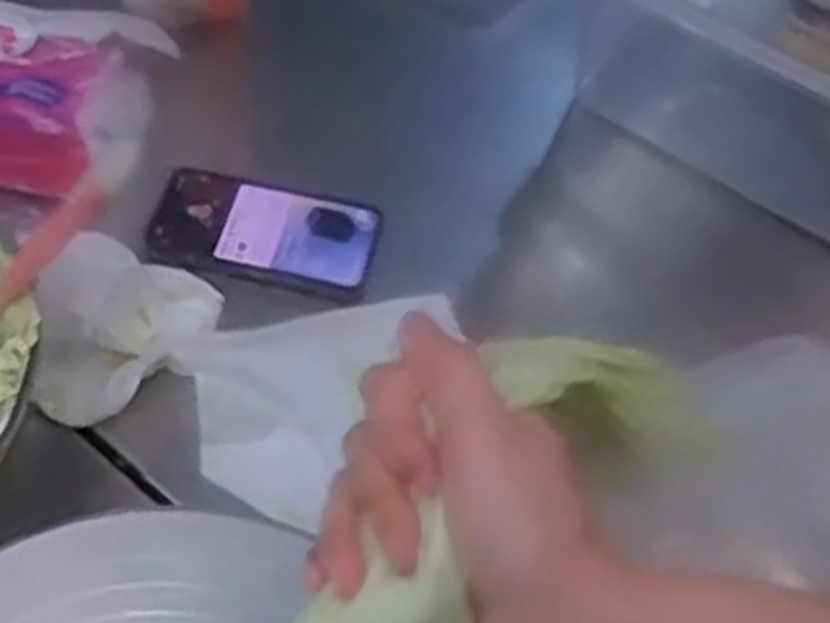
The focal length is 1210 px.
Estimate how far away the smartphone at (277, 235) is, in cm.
79.3
